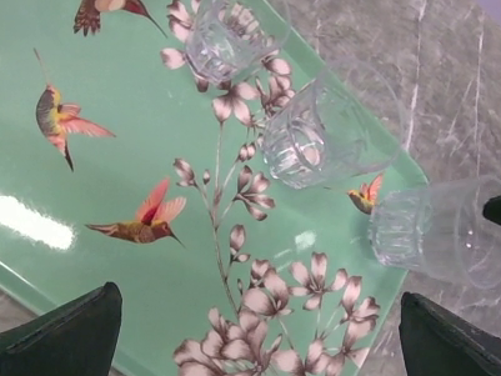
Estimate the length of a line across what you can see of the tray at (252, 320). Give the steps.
Physical size ≈ 20.8 cm
Opposite edges: (24, 304), (187, 69)
Size in the image = sqrt((187 - 24)^2 + (304 - 69)^2) = 286 px
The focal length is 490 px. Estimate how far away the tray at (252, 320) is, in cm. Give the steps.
Distance from the camera = focal length * physical size / size in the image = 490 * 20.8 / 286 = 35.6 cm
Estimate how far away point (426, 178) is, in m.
0.481
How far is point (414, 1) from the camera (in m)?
0.539
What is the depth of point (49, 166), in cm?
32.0
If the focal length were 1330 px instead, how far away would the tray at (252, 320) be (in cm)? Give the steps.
Distance from the camera = focal length * physical size / size in the image = 1330 * 20.8 / 286 = 96.7 cm
